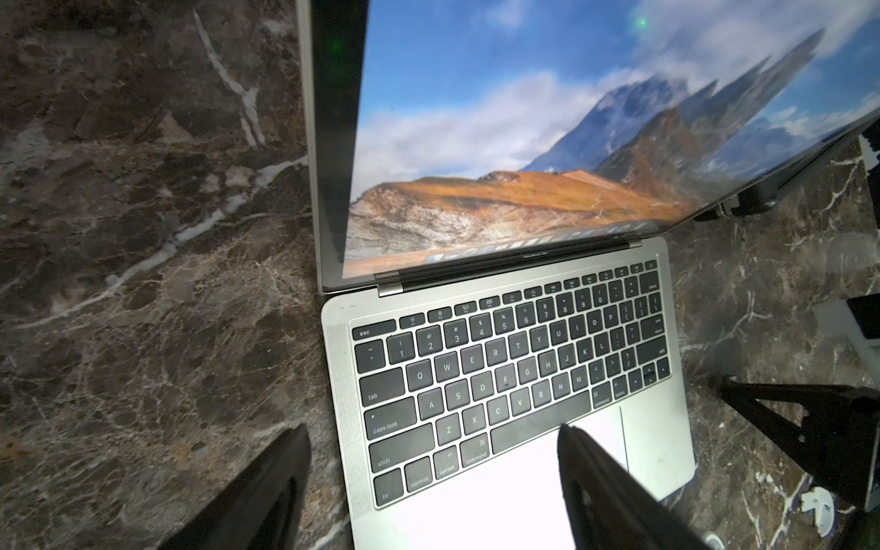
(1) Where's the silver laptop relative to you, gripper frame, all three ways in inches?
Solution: right 1.1 / up 2.4 / forward 2.4
